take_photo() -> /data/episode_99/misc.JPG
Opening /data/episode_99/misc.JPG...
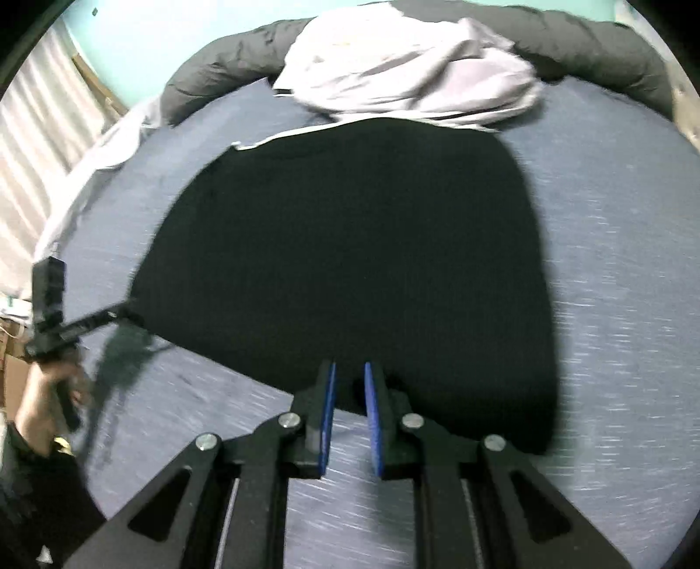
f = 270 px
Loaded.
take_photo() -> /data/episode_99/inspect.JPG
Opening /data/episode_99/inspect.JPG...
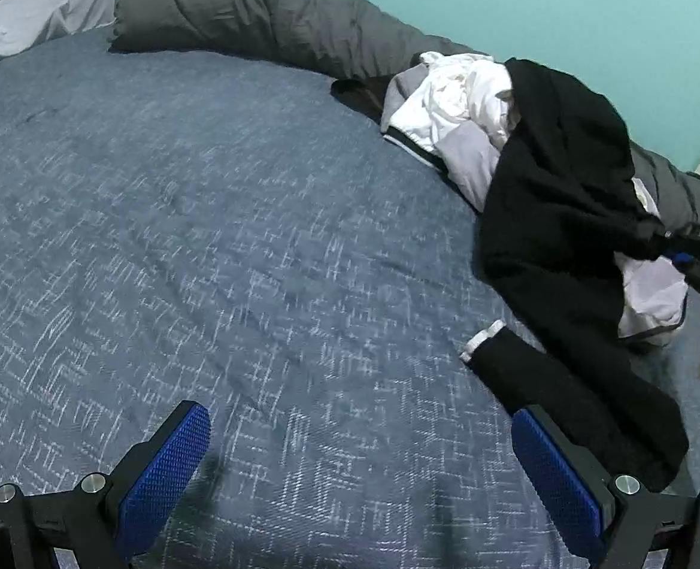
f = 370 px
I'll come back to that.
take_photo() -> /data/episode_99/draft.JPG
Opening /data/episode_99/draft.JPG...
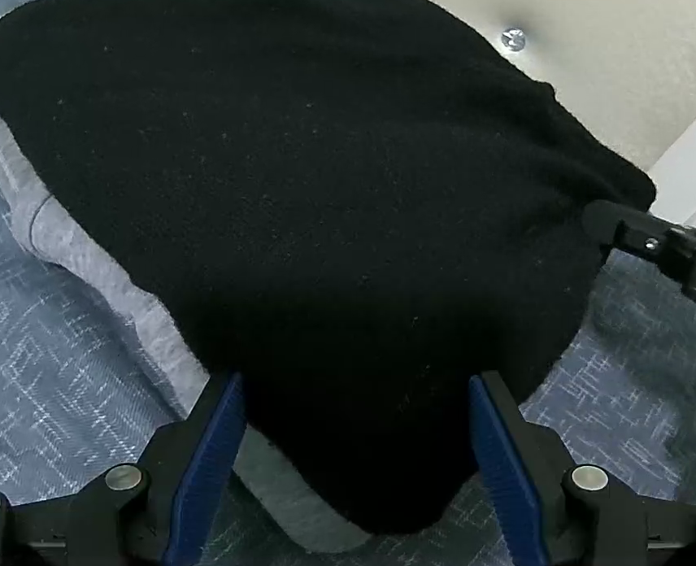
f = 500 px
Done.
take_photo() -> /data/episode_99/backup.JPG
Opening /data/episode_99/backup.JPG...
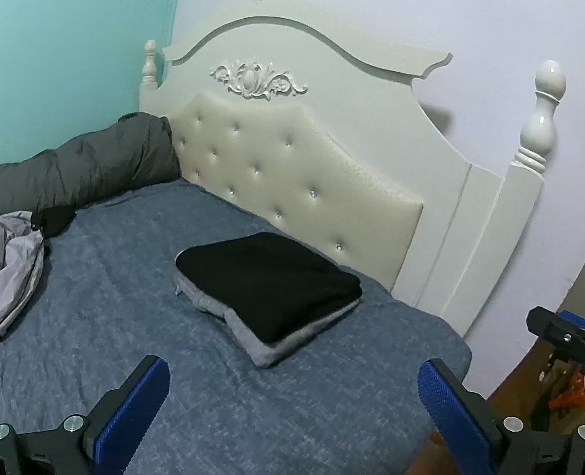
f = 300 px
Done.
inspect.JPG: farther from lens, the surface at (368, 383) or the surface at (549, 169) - The surface at (549, 169).
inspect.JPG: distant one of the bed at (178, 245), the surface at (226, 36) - The surface at (226, 36).
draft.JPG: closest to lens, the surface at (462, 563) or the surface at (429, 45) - The surface at (462, 563).
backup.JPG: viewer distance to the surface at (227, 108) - 82.5cm.
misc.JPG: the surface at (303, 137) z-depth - 28.3cm.
